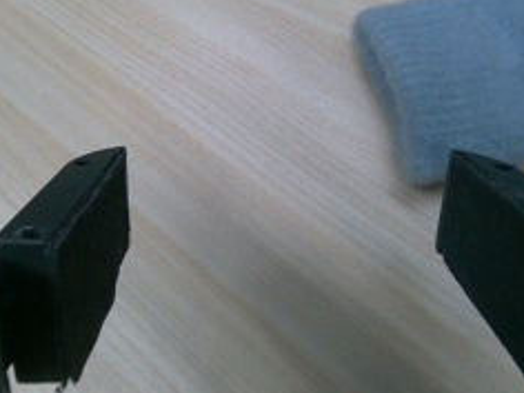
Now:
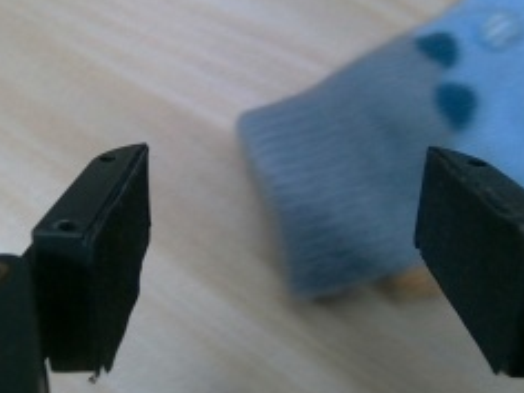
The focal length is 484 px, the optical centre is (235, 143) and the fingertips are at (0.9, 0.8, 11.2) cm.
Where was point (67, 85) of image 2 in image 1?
out of view
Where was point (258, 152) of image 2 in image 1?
[379, 38]
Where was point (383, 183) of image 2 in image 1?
[510, 73]
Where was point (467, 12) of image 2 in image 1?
out of view
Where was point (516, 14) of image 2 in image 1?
out of view
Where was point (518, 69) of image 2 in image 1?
out of view
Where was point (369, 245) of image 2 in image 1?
[496, 127]
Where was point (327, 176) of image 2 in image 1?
[451, 63]
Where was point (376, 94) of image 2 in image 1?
out of view
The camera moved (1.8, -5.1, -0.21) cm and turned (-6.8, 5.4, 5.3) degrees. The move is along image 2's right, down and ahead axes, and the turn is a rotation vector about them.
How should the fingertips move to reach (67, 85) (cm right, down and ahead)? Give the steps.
Same point in image 1: out of view, so can't triangulate
Estimated depth ≈ 16.7 cm
Right of the camera = (x - centre x) · depth / focal length = (67 - 235) · 16.7 / 484 = -5.8 cm
Down from the camera = (y - centre y) · depth / focal length = (85 - 143) · 16.7 / 484 = -2.0 cm
From the fingertips = (right, down, depth) - fingertips = (-5.8, -2.0, 16.7) - (0.9, 0.8, 11.2) = (-6.7, -2.8, 5.5) cm
Between the fingers? no
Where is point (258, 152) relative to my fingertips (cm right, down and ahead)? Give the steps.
Same point in image 1: (379, 38)
Lens distortion: small
Corrected for the turn = (379, 38) rotated by (6.8, -5.4, -5.3) degrees = (322, -32)
Shift in y = -32 - 152 = -184 px
Pixels from centre = -32 - 143 = -175 px
Depth = (focal length · move down - pixels from centre · move ahead) / shift = (484 · (-5.1) - (-175) · (-0.21)) / (-184) = (-2468.4 - 36.75) / (-184) = -2505.15 / (-184) = 13.6 cm
Right of the camera = (x - centre x) · depth / focal length = (258 - 235) · 13.6 / 484 = 0.6 cm
Down from the camera = (y - centre y) · depth / focal length = (152 - 143) · 13.6 / 484 = 0.3 cm
From the fingertips = (right, down, depth) - fingertips = (0.6, 0.3, 13.6) - (0.9, 0.8, 11.2) = (-0.3, -0.5, 2.4) cm
Between the fingers? no
